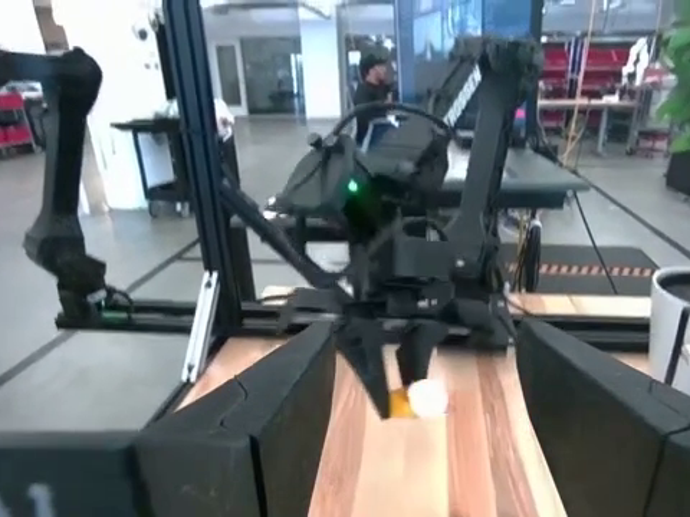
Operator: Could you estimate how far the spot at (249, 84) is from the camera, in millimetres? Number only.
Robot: 4883
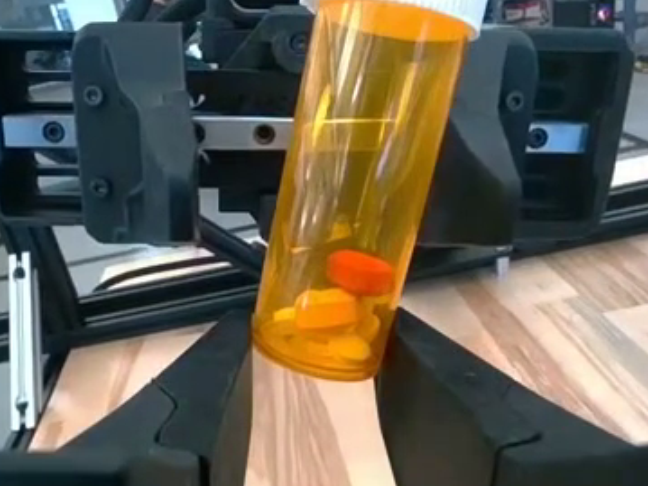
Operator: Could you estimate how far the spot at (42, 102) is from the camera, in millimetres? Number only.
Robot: 160
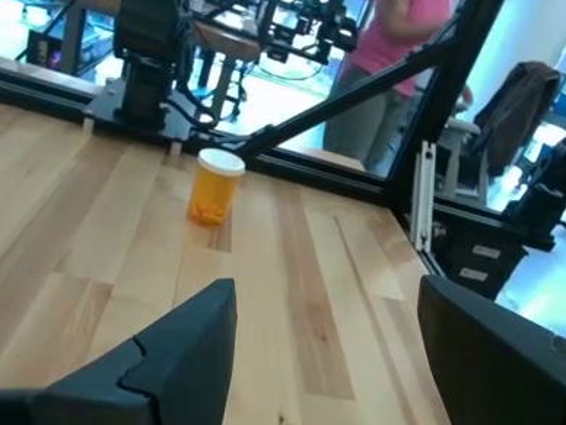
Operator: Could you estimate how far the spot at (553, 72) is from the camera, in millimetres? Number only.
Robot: 2147
